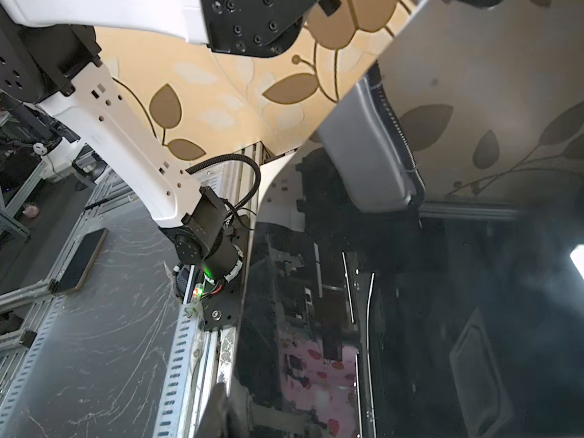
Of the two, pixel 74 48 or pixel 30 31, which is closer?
pixel 30 31

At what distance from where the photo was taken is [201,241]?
45.3cm

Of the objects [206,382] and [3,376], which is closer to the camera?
[206,382]

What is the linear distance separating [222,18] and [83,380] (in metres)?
0.582

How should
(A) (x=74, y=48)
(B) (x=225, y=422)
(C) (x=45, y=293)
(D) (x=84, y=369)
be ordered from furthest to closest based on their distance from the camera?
(C) (x=45, y=293)
(D) (x=84, y=369)
(A) (x=74, y=48)
(B) (x=225, y=422)

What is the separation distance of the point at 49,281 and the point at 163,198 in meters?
0.527

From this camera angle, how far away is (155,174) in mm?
394

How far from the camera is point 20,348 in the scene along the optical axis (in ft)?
2.145

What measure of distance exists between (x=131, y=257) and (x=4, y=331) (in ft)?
1.102

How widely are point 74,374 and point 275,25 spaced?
62.1cm

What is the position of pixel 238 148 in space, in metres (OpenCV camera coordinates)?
(-0.125, -0.152, 0.777)

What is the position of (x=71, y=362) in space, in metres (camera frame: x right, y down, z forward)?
(-0.393, 0.238, 0.575)

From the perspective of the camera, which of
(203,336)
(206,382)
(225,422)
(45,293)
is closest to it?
(225,422)

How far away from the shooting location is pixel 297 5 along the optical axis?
0.182 meters

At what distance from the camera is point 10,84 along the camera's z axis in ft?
0.923

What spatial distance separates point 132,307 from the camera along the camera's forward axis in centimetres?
59.7

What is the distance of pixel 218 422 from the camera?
7.6 centimetres

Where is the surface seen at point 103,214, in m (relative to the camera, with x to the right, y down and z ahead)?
(-0.510, -0.012, 0.873)

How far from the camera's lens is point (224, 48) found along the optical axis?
209 mm

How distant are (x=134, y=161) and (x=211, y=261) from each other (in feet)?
0.604

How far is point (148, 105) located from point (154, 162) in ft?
1.218

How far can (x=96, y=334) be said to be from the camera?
592mm

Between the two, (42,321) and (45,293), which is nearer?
(42,321)
